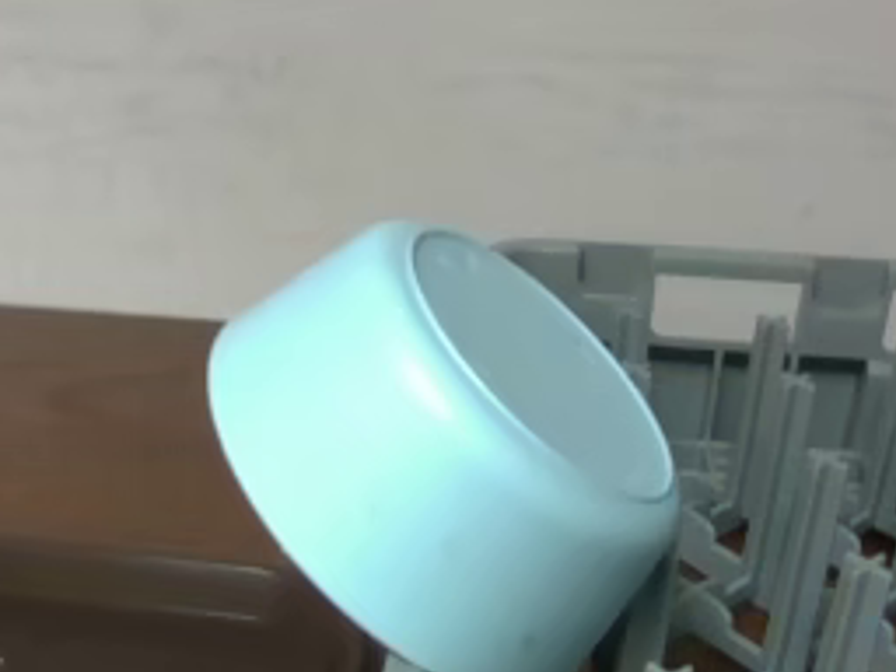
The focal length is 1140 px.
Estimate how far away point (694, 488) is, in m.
0.46
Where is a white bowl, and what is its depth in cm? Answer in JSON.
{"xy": [442, 442], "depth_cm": 21.5}
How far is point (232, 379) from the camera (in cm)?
23.4
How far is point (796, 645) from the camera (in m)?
0.36
